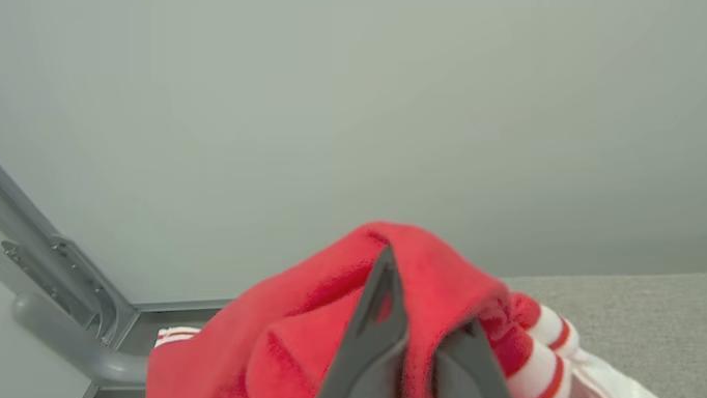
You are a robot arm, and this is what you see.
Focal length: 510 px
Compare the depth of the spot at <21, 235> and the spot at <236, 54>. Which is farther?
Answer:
The spot at <21, 235>
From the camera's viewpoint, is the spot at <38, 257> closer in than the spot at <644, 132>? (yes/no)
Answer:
No
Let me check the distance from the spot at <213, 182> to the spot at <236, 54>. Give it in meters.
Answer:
0.181 m
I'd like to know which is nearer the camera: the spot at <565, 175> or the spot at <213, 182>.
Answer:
The spot at <565, 175>
